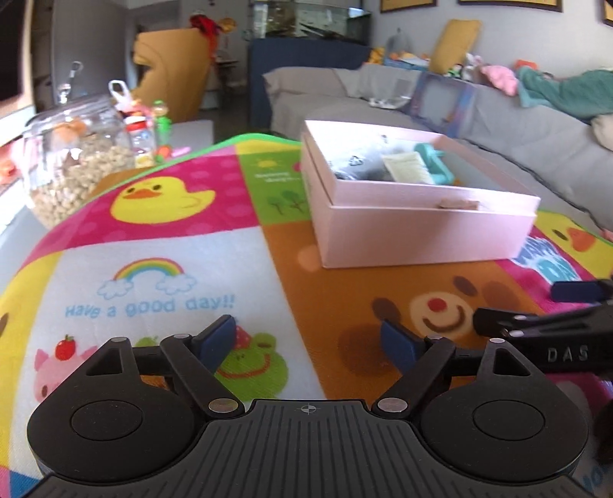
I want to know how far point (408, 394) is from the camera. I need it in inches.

~2.4 in

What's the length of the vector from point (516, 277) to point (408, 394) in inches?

~8.7 in

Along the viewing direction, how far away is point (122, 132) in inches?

~18.6 in

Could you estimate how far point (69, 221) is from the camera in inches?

~9.5 in

